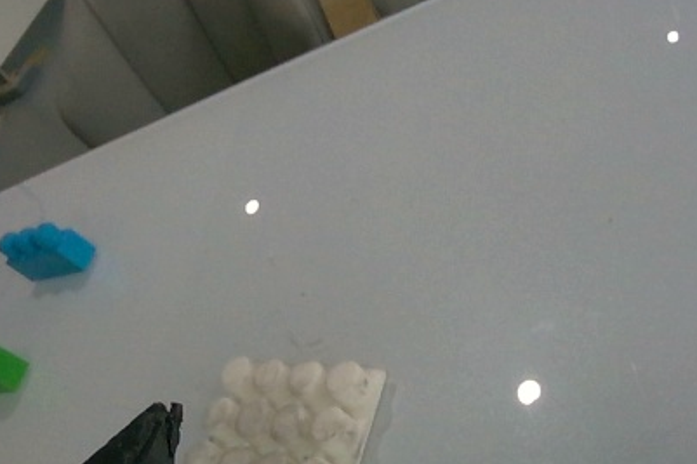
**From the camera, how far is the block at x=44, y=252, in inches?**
28.3 in

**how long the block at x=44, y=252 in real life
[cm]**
9.1 cm

